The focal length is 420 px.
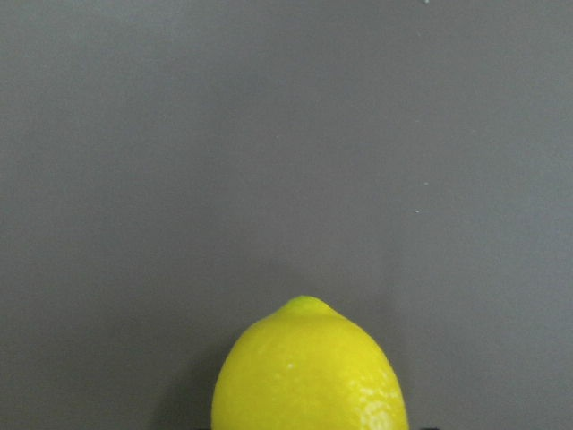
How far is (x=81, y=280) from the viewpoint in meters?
0.19

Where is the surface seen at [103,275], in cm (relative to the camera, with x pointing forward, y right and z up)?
(19.5, -8.6, -2.7)

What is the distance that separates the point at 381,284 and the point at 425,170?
0.06 m

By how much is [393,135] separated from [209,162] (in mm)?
94

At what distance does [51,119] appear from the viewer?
21.8 centimetres

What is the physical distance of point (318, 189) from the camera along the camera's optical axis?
0.20 metres

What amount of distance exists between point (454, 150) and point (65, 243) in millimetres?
195

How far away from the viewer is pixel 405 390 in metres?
0.18

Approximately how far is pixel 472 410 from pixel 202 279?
13.0cm

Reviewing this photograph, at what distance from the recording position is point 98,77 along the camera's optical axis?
0.22 meters

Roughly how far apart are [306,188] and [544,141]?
122 millimetres

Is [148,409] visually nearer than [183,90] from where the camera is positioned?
Yes

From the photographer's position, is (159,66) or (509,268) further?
(159,66)

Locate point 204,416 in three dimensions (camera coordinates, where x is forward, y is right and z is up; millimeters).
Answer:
(177, -35, -85)

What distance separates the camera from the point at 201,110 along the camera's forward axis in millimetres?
217

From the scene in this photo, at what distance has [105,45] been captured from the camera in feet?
0.75

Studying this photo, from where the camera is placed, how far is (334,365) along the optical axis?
123mm

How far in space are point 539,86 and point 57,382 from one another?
0.28 meters

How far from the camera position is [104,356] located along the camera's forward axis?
0.605 feet

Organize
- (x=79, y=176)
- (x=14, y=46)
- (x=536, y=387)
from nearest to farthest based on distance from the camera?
(x=536, y=387), (x=79, y=176), (x=14, y=46)

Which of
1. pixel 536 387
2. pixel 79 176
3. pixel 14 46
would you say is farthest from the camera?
pixel 14 46

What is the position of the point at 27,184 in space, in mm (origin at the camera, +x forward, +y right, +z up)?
(208, -130, 16)

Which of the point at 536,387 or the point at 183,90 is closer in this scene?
the point at 536,387
